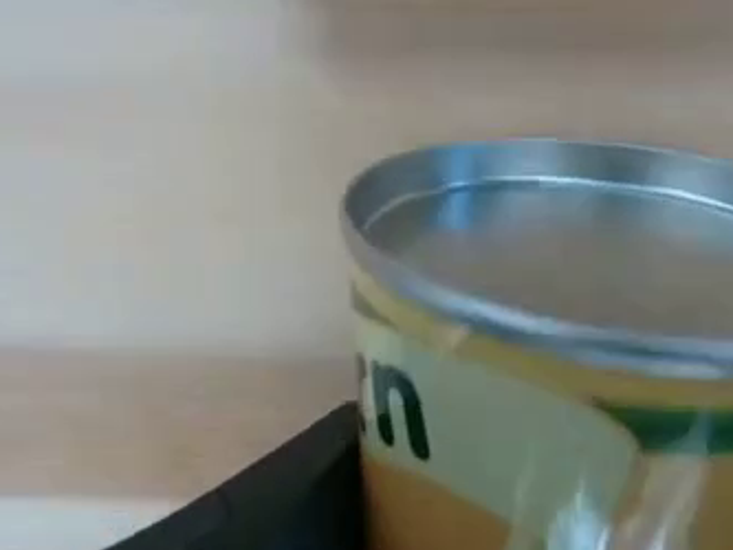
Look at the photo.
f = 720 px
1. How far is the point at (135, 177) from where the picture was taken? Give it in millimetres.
132 mm
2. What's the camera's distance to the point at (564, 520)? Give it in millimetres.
66 mm
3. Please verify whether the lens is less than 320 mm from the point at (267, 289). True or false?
true
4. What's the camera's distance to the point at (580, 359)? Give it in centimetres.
6.0 cm
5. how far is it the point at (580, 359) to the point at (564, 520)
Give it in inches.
0.7 in
